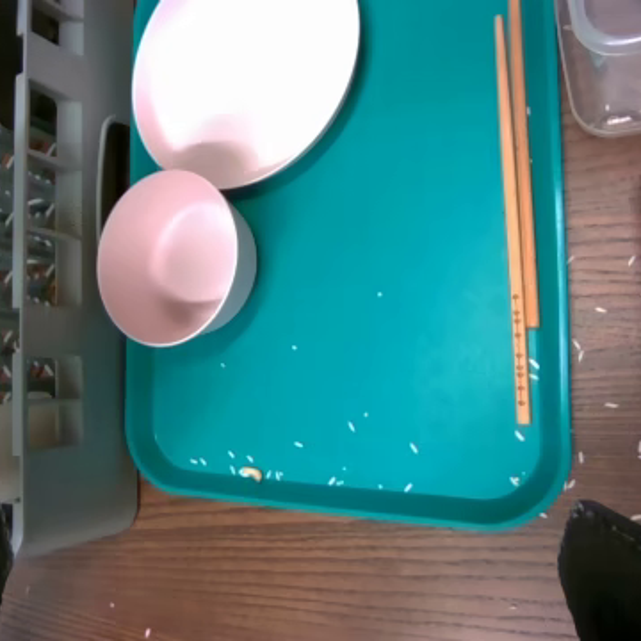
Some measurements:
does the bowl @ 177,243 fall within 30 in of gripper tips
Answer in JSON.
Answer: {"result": true}
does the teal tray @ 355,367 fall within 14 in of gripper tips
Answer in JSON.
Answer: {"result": true}
